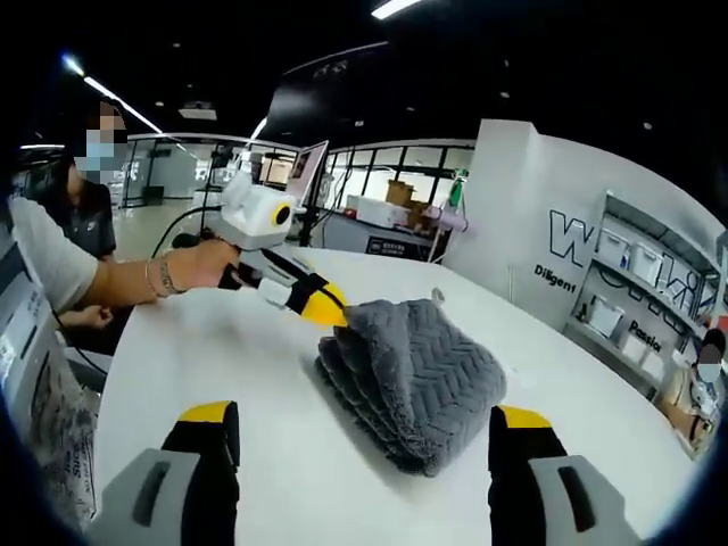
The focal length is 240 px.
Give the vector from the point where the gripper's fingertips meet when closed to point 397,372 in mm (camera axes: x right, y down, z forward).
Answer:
(16, 14, 71)

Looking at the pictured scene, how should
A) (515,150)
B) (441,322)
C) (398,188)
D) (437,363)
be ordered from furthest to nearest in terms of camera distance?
(398,188) > (515,150) > (441,322) > (437,363)

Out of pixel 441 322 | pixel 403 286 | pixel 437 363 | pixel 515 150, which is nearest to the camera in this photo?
pixel 437 363

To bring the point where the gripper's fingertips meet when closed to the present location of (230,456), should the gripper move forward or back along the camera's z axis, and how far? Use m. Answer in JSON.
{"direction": "back", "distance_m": 0.066}

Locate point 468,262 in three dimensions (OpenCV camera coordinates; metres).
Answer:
(1.144, -0.337, 2.508)

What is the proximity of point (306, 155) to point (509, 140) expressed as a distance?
2.456m

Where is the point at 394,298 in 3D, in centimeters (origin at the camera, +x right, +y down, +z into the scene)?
(6.7, 1.5, 56.7)

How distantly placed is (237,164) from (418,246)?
5.090 meters

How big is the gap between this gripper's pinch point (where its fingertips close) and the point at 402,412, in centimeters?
7.0

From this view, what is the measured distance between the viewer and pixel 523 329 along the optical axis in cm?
62.7

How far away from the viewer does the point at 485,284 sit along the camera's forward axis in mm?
2377

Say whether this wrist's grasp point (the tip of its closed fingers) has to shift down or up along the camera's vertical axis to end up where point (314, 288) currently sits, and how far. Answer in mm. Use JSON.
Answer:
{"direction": "up", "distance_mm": 59}

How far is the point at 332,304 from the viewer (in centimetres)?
25.1

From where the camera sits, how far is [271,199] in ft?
0.696

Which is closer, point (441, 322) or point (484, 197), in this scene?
point (441, 322)

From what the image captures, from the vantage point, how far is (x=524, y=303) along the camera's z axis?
2.180 meters

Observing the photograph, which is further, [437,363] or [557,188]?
[557,188]

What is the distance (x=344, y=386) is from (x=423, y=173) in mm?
4217

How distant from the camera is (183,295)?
0.319 meters

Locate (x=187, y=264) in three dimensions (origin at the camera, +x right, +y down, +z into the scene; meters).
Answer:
(-0.205, -0.032, 0.218)

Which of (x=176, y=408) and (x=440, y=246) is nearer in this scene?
(x=176, y=408)

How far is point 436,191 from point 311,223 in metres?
3.259

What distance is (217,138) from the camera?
413.6 cm

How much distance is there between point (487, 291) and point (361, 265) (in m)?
0.600

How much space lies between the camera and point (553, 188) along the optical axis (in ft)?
5.914

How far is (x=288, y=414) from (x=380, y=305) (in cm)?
14.6

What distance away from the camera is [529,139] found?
5.708ft
